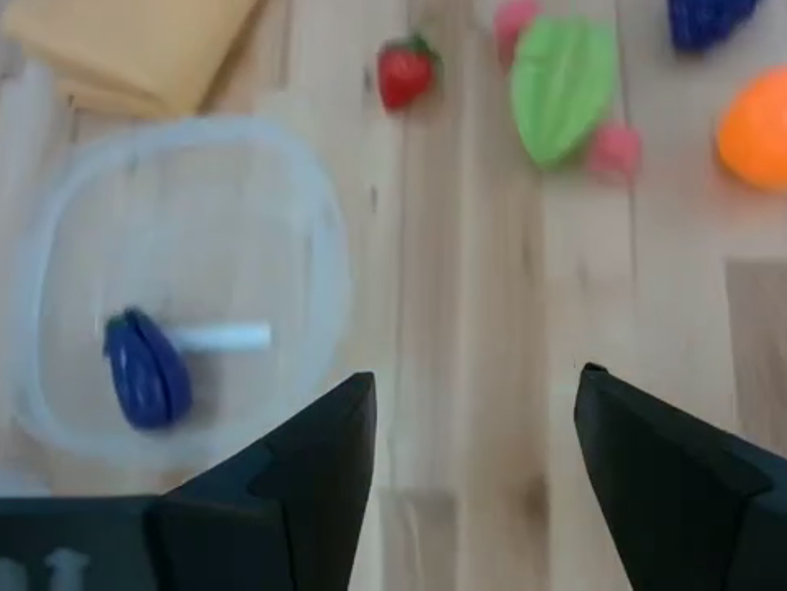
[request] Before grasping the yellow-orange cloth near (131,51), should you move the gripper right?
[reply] No
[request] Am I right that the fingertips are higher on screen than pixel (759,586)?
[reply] Yes
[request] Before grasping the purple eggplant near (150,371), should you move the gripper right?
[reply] No
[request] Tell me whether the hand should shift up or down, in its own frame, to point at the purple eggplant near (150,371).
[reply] Down
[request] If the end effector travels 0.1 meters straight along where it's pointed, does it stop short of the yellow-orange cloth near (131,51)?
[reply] Yes
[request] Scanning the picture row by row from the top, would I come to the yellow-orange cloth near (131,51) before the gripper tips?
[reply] Yes
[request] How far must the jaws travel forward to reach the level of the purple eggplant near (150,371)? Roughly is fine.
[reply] Approximately 0.14 meters
